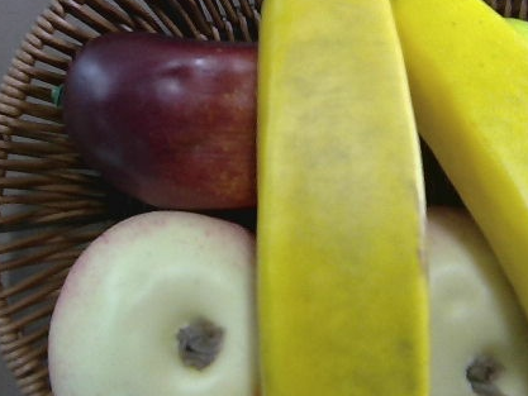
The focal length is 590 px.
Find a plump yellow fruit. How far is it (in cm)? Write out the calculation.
Pixel: (343, 330)
Edges: (259, 180), (421, 176)
Span in the image = √((421 - 259)² + (180 - 176)²) = 162 px
True span ≈ 3.7 cm
Depth = focal length × true span / span in the image = 590 × 3.7 / 162 = 13.5 cm
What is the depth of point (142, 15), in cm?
21.5
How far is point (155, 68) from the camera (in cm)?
18.1
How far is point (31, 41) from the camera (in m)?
0.197
